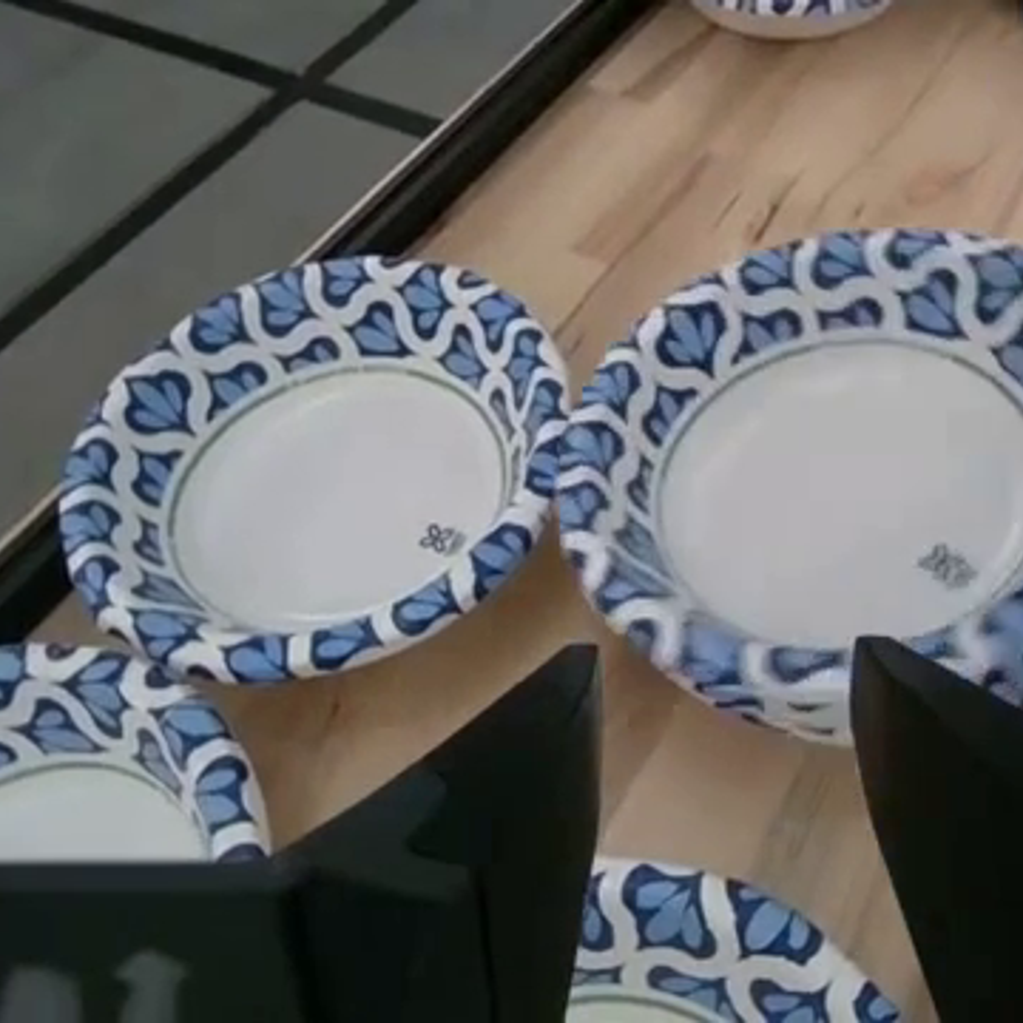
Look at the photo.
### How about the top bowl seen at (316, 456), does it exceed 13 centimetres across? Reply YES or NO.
YES

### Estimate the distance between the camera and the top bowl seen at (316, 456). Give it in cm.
37.3

